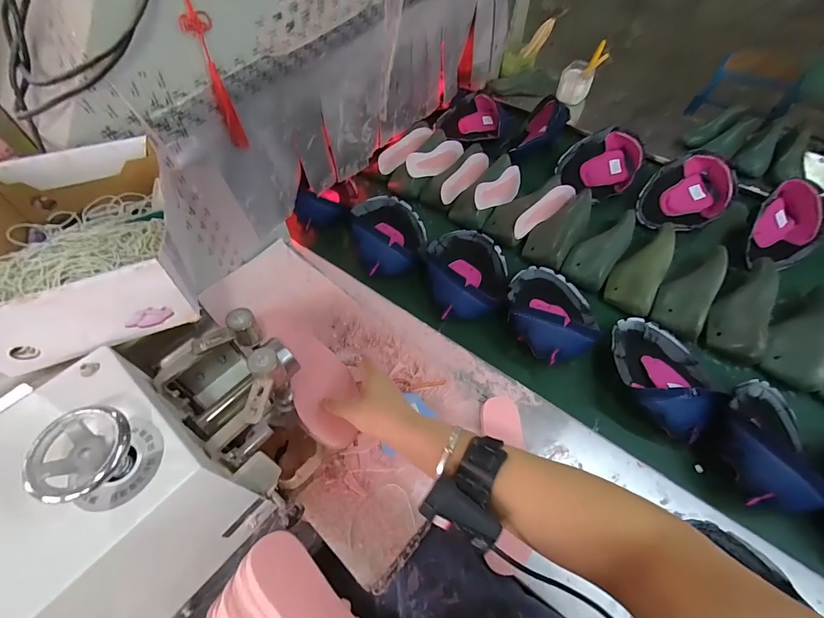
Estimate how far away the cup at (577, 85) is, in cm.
116.7
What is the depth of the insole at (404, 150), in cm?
99.2
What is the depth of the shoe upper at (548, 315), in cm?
71.5
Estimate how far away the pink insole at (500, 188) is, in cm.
90.3
